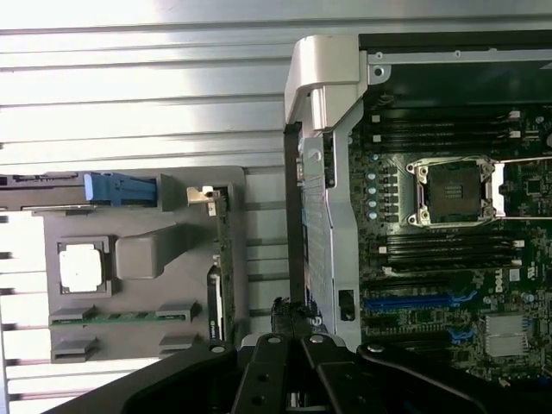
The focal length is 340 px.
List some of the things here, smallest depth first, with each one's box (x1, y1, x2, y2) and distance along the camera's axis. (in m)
- green expansion card: [207, 188, 235, 342], 0.298 m
- open computer chassis: [285, 32, 552, 386], 0.360 m
- green expansion card: [349, 105, 552, 386], 0.363 m
- gray parts tray: [36, 167, 248, 362], 0.373 m

